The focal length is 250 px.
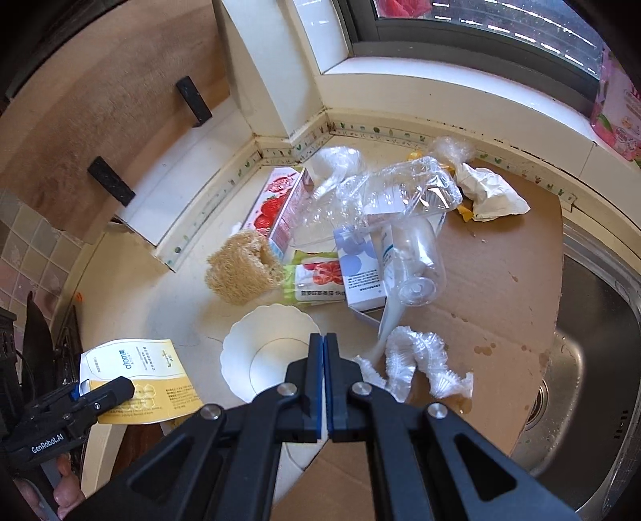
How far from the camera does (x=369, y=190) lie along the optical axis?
0.764ft

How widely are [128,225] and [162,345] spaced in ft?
0.642

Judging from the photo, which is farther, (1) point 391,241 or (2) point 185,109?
(2) point 185,109

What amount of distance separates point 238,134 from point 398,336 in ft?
1.314

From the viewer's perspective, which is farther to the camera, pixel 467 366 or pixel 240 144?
pixel 240 144

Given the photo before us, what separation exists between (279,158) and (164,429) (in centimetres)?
46.1

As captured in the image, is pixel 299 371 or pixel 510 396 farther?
pixel 510 396

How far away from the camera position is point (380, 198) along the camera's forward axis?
223 mm

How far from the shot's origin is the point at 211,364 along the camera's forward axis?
257 millimetres

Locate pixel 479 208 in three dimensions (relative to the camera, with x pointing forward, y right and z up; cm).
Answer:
(22.0, 17.2, 7.3)

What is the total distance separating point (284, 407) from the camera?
72mm

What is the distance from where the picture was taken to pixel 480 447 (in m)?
0.045

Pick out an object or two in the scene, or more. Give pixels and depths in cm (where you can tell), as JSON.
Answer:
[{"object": "steel sink", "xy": [592, 360]}, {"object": "clear plastic bottle", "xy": [400, 192]}, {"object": "frilly plastic cover", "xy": [416, 360], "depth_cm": 18.4}, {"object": "loofah", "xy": [240, 268], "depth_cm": 23.0}, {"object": "strawberry milk carton", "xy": [277, 204], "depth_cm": 28.4}]

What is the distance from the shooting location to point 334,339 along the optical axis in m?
0.114

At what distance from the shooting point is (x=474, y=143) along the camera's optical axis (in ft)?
0.858

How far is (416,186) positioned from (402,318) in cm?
12.2

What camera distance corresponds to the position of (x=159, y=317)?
0.314m

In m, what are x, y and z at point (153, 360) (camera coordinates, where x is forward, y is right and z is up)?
(0.187, -0.163, -0.083)
